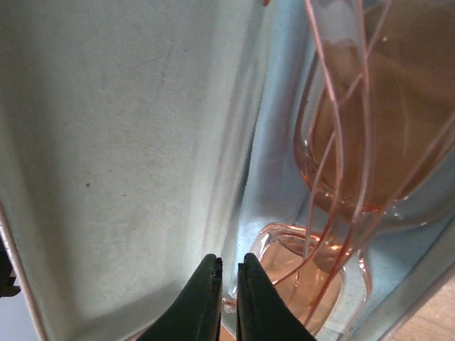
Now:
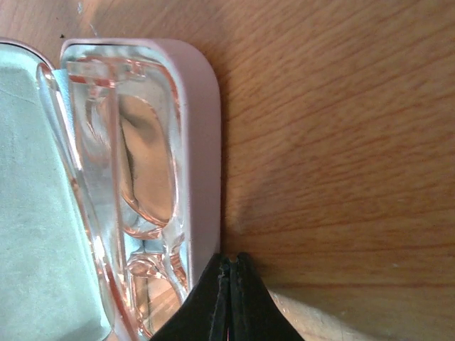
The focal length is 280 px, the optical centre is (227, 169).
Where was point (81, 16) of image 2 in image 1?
out of view
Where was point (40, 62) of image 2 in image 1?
out of view
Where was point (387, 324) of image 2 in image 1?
out of view
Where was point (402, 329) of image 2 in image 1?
out of view
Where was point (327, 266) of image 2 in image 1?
out of view
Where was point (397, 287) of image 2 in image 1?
out of view
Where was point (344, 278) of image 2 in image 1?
out of view
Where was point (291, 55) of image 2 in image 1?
out of view
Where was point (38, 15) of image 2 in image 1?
out of view
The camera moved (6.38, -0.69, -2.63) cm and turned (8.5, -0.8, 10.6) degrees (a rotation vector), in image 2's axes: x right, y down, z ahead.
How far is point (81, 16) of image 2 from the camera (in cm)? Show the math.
In image 1: out of view, so can't triangulate
Depth by eye: about 11.0 cm
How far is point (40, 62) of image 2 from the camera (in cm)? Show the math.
In image 1: out of view, so can't triangulate
Depth by eye: about 10.8 cm
